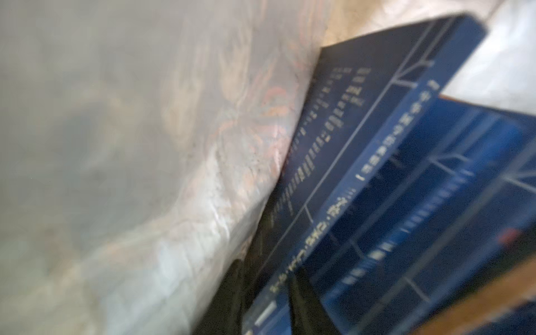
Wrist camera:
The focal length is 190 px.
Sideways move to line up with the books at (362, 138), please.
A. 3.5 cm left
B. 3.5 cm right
B
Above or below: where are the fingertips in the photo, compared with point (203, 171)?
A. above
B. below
B
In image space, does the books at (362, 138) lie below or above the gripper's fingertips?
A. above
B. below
A
